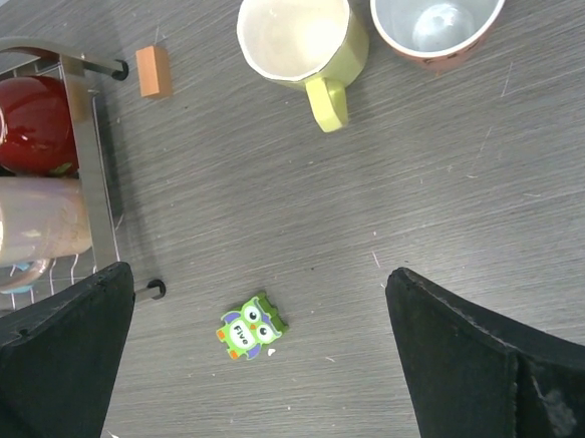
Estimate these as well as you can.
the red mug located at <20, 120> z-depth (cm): 42.6
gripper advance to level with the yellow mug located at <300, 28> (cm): 25.0
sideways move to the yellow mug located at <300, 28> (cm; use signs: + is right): 2.9
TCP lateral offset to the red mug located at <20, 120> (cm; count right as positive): -24.1
